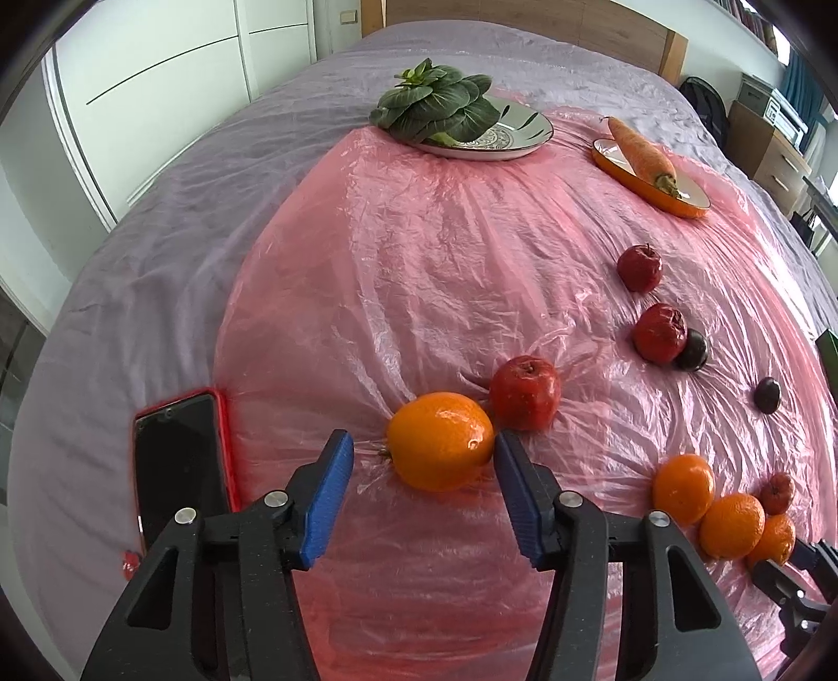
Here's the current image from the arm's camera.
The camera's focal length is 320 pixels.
the carrot at pixel (x=647, y=159) z distance from camera (m): 0.24
the pink plastic sheet at pixel (x=406, y=270) camera depth (m): 0.16
camera range to the red apple at pixel (x=525, y=391) (m): 0.12
the smooth orange at pixel (x=440, y=438) - width (m): 0.04
